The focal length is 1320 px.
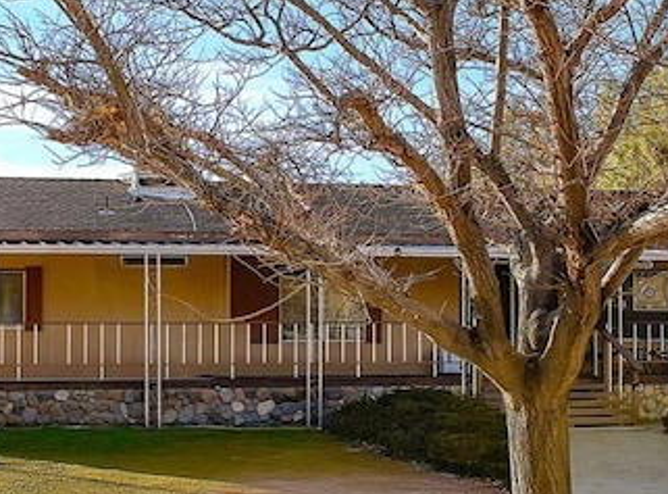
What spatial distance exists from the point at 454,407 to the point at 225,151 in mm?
11545

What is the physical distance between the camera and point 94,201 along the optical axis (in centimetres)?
2240

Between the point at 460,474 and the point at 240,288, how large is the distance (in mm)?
6607

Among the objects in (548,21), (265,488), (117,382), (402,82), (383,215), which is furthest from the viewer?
(117,382)

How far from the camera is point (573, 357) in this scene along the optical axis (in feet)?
25.0

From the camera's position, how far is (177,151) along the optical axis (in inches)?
277

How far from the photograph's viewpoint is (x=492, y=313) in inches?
302

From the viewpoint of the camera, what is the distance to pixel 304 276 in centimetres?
865

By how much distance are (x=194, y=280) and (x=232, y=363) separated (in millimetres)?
1881

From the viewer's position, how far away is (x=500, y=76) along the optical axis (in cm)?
792

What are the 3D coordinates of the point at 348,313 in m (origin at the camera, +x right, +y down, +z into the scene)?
(0.24, 1.11, 21.96)

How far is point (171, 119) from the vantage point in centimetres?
711

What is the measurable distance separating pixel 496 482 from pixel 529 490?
26.3 ft

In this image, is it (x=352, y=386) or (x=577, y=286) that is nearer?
(x=577, y=286)

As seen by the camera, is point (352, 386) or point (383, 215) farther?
point (352, 386)

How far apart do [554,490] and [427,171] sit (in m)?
2.03

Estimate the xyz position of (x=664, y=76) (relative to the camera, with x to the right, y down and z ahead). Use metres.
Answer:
(2.05, -1.05, 8.30)

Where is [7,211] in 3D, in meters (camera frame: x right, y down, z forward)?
(-5.28, -0.57, 21.20)

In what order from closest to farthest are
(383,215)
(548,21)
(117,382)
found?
(548,21)
(383,215)
(117,382)

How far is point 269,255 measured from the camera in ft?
25.4

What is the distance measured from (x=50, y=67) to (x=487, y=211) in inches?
125

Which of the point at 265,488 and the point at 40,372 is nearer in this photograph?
the point at 265,488

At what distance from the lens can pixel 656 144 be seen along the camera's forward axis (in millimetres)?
8853
